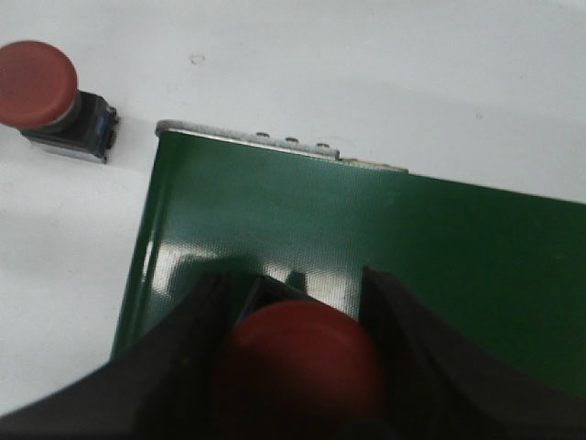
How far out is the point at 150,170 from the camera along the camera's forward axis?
258 mm

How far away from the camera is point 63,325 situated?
0.780 ft

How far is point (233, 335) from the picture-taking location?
10.4 cm

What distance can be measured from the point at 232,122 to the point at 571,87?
22.9cm

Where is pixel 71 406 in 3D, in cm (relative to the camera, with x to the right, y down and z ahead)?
(-3.2, 3.0, 6.5)

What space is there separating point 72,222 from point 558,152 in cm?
29.9

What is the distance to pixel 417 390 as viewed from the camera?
0.085m

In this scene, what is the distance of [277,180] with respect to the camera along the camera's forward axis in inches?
7.69

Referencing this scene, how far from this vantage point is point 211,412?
9.9 centimetres

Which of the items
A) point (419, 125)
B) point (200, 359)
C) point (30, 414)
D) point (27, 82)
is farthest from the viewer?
point (419, 125)

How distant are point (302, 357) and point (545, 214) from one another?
16.2 centimetres

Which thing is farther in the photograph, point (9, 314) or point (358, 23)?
point (358, 23)

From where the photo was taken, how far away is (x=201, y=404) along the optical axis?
0.314 feet

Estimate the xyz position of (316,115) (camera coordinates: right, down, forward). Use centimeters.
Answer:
(1.4, -5.2, 27.7)

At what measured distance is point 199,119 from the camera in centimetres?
26.7

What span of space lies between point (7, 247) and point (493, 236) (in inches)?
9.67

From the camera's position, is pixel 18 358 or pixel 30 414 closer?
pixel 30 414
